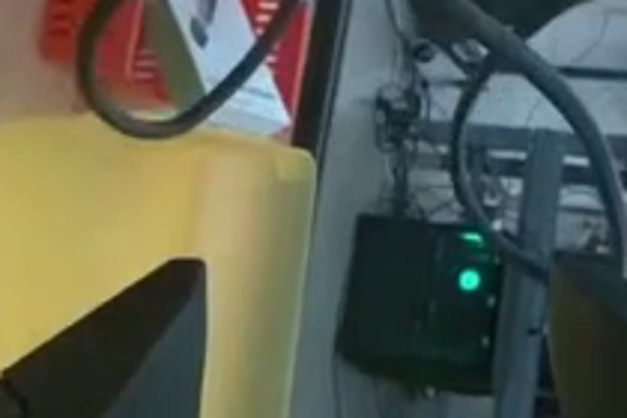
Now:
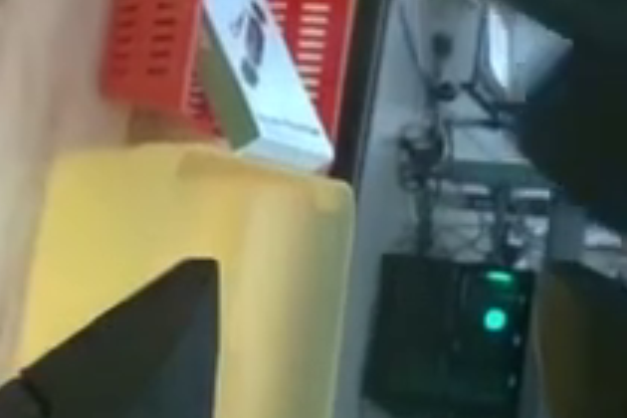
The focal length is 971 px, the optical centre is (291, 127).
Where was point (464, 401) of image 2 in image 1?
[438, 361]
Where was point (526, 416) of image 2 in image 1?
[501, 378]
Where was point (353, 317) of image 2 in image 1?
[328, 278]
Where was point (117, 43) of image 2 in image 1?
[61, 4]
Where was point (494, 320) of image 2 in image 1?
[468, 281]
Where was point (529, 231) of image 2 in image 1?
[505, 191]
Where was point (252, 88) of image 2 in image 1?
[201, 48]
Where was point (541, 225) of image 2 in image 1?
[516, 185]
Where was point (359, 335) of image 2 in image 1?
[334, 295]
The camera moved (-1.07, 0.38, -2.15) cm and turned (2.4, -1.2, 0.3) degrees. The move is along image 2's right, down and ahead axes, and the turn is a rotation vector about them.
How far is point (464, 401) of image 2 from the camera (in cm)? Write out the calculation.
Match in image 1: (438, 361)
Lens distortion: small
With the camera's turn undone = (438, 361) rotated by (-2.4, 1.2, -0.3) degrees = (462, 405)
Parallax in y = 405 - 401 = 4 px, too small to triangulate
Depth: about 288.0 cm
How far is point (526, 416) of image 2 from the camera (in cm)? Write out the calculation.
Match in image 1: (501, 378)
Lens distortion: small
With the camera's turn undone = (501, 378) rotated by (-2.4, 1.2, -0.3) degrees = (526, 422)
Parallax in y = 422 - 416 = 6 px, too small to triangulate
Depth: about 283.2 cm
